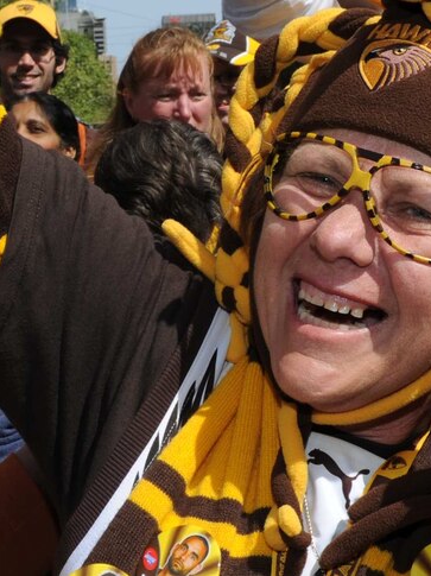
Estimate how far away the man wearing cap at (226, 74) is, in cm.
443.0
